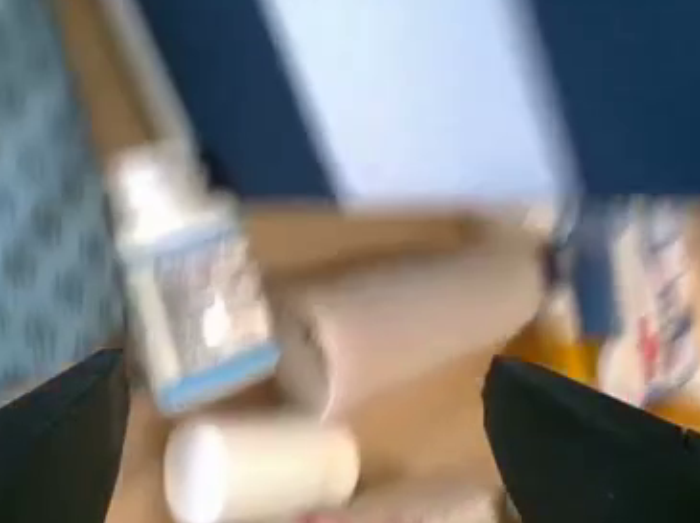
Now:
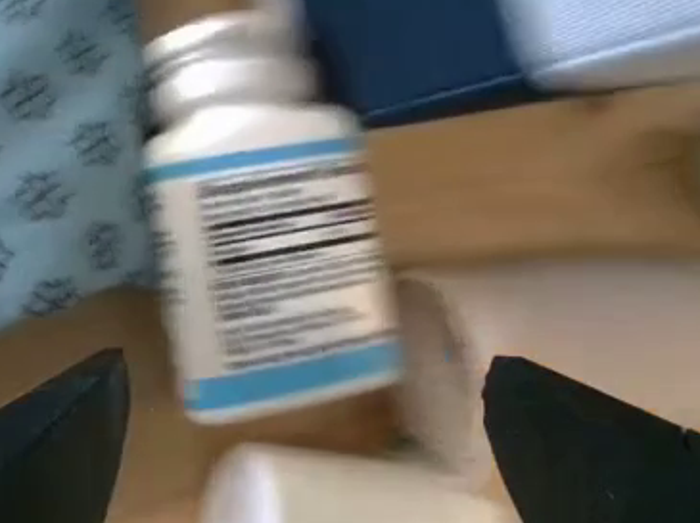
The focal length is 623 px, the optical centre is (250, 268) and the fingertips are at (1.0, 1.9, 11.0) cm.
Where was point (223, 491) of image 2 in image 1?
[180, 452]
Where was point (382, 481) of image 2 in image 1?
[281, 429]
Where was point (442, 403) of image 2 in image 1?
[305, 370]
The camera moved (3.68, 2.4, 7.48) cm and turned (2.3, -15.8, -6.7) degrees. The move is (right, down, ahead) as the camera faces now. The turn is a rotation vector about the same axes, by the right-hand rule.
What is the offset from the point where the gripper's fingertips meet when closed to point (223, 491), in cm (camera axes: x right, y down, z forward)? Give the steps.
Same point in image 1: (180, 452)
Lens distortion: small
Corrected for the turn = (180, 452) rotated by (-2.3, 15.8, 6.7) degrees = (330, 481)
Disparity in x = 330 - 223 = 107 px
Pixels from centre = 330 - 250 = 80 px
Depth = (focal length × move right - pixels from centre × move ahead) / disparity = (623 × 3.68 - 80 × 7.48) / 107 = (2292.64 - 598.4) / 107 = 1694.24 / 107 = 15.8 cm
Right of the camera = (x - centre x) × depth / focal length = (223 - 250) × 15.8 / 623 = -0.7 cm
Down from the camera = (y - centre y) × depth / focal length = (491 - 268) × 15.8 / 623 = 5.7 cm
From the fingertips = (right, down, depth) - fingertips = (-0.7, 5.7, 15.8) - (1.0, 1.9, 11.0) = (-1.7, 3.8, 4.8) cm
Would the fingertips close on that exact spot? no
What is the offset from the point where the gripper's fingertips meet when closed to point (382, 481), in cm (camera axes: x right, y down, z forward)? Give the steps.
Same point in image 1: (281, 429)
Lens distortion: small
Corrected for the turn = (281, 429) rotated by (-2.3, 15.8, 6.7) degrees = (439, 478)
Disparity in x = 439 - 382 = 57 px
Pixels from centre = 439 - 250 = 189 px
Depth = (focal length × move right - pixels from centre × move ahead) / disparity = (623 × 3.68 - 189 × 7.48) / 57 = (2292.64 - 1413.72) / 57 = 878.92 / 57 = 15.4 cm
Right of the camera = (x - centre x) × depth / focal length = (382 - 250) × 15.4 / 623 = 3.3 cm
Down from the camera = (y - centre y) × depth / focal length = (481 - 268) × 15.4 / 623 = 5.3 cm
From the fingertips = (right, down, depth) - fingertips = (3.3, 5.3, 15.4) - (1.0, 1.9, 11.0) = (2.3, 3.4, 4.4) cm
Would the fingertips close on that exact spot? no
